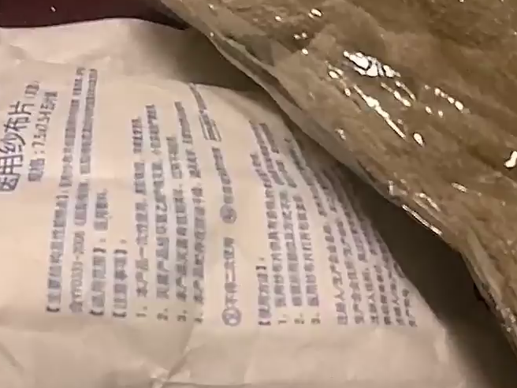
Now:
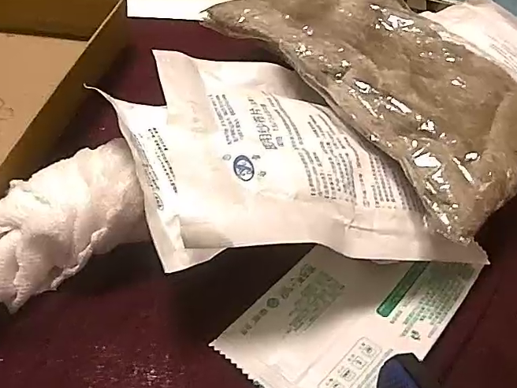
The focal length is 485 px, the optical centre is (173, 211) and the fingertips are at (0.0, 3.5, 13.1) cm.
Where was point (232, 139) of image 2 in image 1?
out of view
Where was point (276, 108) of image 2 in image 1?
[77, 98]
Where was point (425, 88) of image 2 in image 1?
[473, 68]
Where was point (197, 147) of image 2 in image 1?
out of view
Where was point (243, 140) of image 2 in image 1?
out of view
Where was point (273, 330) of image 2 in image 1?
out of view
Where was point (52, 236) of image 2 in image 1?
out of view
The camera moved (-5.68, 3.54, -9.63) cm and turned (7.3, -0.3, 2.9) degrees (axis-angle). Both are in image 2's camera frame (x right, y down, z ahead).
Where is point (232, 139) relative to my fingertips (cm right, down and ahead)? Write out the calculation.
Same point in image 1: out of view, so can't triangulate
Depth by eye ≈ 17.3 cm
Right of the camera = (x − centre x) × depth / focal length = (232 − 173) × 17.3 / 485 = 2.1 cm
Down from the camera = (y − centre y) × depth / focal length = (139 − 211) × 17.3 / 485 = -2.6 cm
Offset = (right, down, depth) − fingertips = (2.1, -2.6, 17.3) − (0.0, 3.5, 13.1) = (2.1, -6.1, 4.2) cm
Would closing now pinch that exact spot? no
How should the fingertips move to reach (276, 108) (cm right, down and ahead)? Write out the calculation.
Same point in image 1: (77, 98)
Lens distortion: small
Corrected for the turn = (77, 98) rotated by (-7.3, 0.3, -2.9) degrees = (78, 166)
Parallax in x = 78 − 276 = -198 px
Pixels from centre = 78 − 173 = -95 px
Depth = (focal length × move right − pixels from centre × move ahead) / parallax = (485 × (-5.68) − (-95) × (-9.63)) / (-198) = (-2754.8 − 914.85) / (-198) = -3669.65 / (-198) = 18.5 cm
Right of the camera ≈ 4.0 cm
Down from the camera ≈ -4.1 cm
Offset = (right, down, depth) − fingertips = (4.0, -4.1, 18.5) − (0.0, 3.5, 13.1) = (4.0, -7.6, 5.4) cm
Would closing now pinch that exact spot? no
